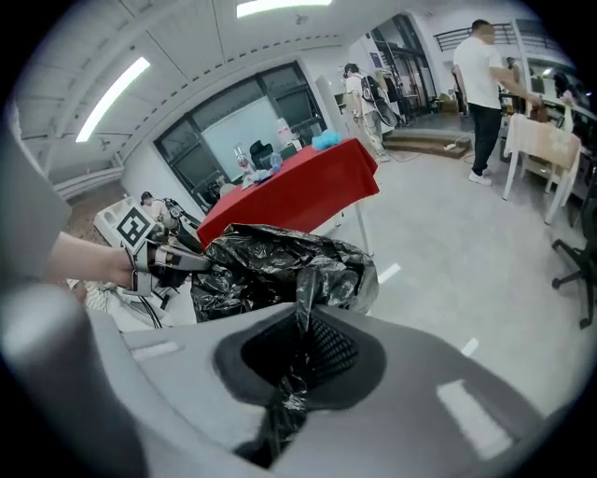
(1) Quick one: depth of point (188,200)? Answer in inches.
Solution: 101.8 inches
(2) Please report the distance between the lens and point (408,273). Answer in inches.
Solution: 29.3 inches
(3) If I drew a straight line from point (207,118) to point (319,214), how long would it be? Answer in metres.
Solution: 3.416 metres
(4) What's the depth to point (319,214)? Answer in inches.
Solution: 24.9 inches
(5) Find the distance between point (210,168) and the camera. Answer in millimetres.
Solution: 2617 millimetres
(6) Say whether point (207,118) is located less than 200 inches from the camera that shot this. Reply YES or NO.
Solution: YES
